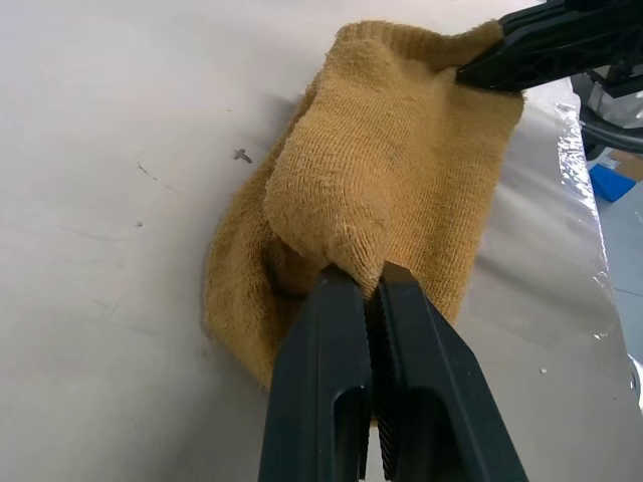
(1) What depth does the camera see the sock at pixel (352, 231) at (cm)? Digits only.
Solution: 8.3
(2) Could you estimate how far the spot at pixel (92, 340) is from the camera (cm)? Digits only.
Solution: 10.2
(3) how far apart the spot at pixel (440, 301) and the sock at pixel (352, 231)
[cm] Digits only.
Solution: 4.6
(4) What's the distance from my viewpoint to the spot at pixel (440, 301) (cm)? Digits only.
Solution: 11.4
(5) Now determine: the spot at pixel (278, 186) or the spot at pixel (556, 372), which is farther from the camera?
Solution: spot at pixel (556, 372)
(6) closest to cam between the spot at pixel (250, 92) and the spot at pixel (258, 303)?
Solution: spot at pixel (258, 303)
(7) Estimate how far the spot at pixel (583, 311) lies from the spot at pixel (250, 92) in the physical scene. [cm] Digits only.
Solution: 17.3
